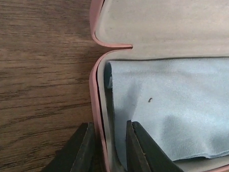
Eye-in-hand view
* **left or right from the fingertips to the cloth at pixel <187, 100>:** Right
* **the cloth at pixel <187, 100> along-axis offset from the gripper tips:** 1.9 cm
